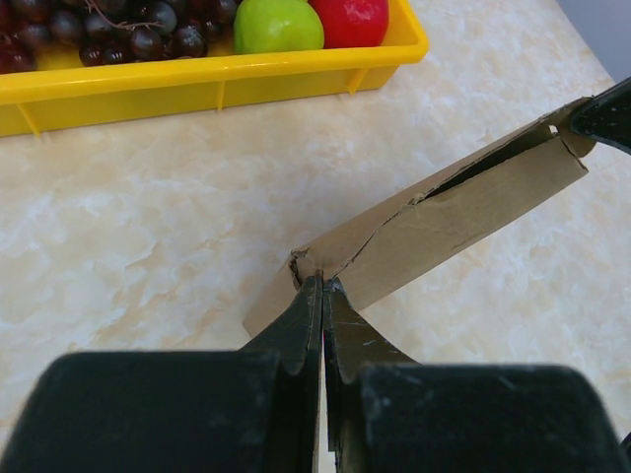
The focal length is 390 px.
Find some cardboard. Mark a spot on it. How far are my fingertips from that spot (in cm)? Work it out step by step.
Where the fingertips would meet: at (322, 286), depth ≈ 14.9 cm
Cardboard: at (378, 251), depth ≈ 16.4 cm
Ahead = object depth - fingertip depth = 16.4 - 14.9 = 1.5 cm
Right of the fingertips ≈ 2.4 cm
Down from the fingertips ≈ -1.3 cm
Straight-line distance = sqrt(ahead^2 + right^2 + down^2) = sqrt(1.5^2 + 2.4^2 + (-1.3)^2) = 3.1 cm
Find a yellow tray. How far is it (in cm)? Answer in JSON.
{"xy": [66, 94], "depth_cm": 22.3}
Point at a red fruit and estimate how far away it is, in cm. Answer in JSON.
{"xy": [356, 24], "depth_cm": 31.6}
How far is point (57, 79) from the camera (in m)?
0.218
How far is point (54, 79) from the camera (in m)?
0.217
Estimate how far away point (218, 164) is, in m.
0.301
